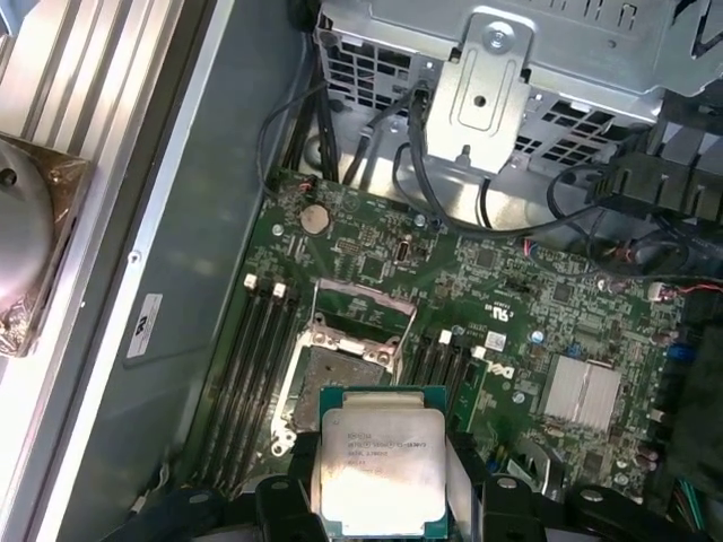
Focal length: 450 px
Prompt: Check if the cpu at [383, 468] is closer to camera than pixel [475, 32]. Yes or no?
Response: yes

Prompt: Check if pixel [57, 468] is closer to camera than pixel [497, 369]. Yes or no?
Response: yes

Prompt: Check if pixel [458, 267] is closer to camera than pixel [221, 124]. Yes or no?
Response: no

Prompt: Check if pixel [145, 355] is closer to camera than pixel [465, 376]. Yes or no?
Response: yes

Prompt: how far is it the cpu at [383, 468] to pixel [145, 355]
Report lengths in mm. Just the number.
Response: 132

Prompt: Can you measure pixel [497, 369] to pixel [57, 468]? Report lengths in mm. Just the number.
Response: 254

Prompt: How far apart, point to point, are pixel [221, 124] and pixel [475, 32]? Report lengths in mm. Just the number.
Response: 144

